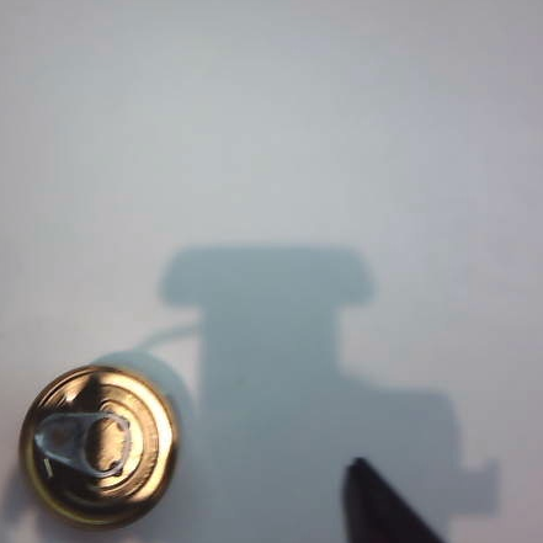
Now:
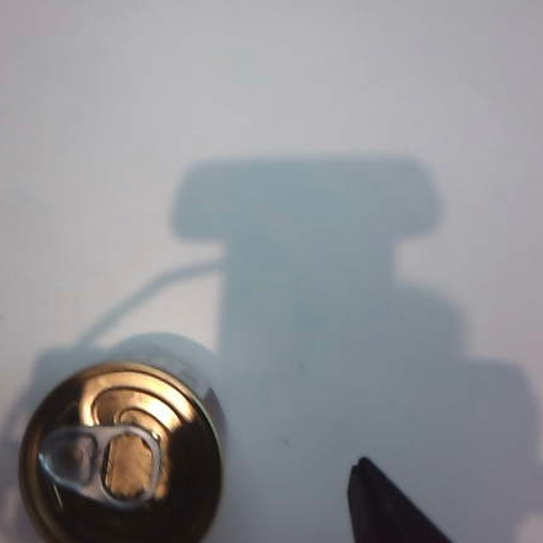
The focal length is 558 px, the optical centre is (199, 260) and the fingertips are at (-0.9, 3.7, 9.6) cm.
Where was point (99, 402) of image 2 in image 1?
[84, 394]
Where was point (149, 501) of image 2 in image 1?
[119, 472]
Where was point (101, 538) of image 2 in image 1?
[80, 500]
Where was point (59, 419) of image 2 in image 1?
[53, 407]
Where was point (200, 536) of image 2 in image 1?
[155, 501]
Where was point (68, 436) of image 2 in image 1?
[59, 420]
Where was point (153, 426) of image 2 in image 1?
[126, 414]
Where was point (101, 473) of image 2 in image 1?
[83, 448]
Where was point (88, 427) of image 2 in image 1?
[75, 413]
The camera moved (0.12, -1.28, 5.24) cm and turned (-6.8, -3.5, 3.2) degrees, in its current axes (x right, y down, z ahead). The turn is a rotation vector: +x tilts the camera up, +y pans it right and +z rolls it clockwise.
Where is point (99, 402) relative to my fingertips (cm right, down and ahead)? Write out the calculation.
Match in image 1: (84, 394)
Lens distortion: small
With the camera's turn undone = (84, 394) rotated by (6.8, 3.5, -3.2) degrees = (127, 330)
Disparity in y = 330 - 402 = -72 px
Pixels from centre = 330 - 260 = 70 px
Depth = (focal length × move down - pixels from centre × move ahead) / disparity = (558 × (-1.28) - 70 × 5.24) / (-72) = (-714.24 - 366.8) / (-72) = -1081.04 / (-72) = 15.0 cm
Right of the camera = (x - centre x) × depth / focal length = (99 - 199) × 15.0 / 558 = -2.7 cm
Down from the camera = (y - centre y) × depth / focal length = (402 - 260) × 15.0 / 558 = 3.8 cm
From the fingertips = (right, down, depth) - fingertips = (-2.7, 3.8, 15.0) - (-0.9, 3.7, 9.6) = (-1.8, 0.1, 5.4) cm
Is that point where the fingertips would close? no
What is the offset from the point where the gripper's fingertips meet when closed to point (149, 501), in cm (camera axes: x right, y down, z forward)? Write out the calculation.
Match in image 1: (119, 472)
Lens distortion: small
With the camera's turn undone = (119, 472) rotated by (6.8, 3.5, -3.2) degrees = (165, 401)
Disparity in y = 401 - 501 = -100 px
Pixels from centre = 401 - 260 = 141 px
Depth = (focal length × move down - pixels from centre × move ahead) / disparity = (558 × (-1.28) - 141 × 5.24) / (-100) = (-714.24 - 738.84) / (-100) = -1453.08 / (-100) = 14.5 cm
Right of the camera = (x - centre x) × depth / focal length = (149 - 199) × 14.5 / 558 = -1.3 cm
Down from the camera = (y - centre y) × depth / focal length = (501 - 260) × 14.5 / 558 = 6.3 cm
From the fingertips = (right, down, depth) - fingertips = (-1.3, 6.3, 14.5) - (-0.9, 3.7, 9.6) = (-0.4, 2.6, 4.9) cm
Is that point where the fingertips would close? no
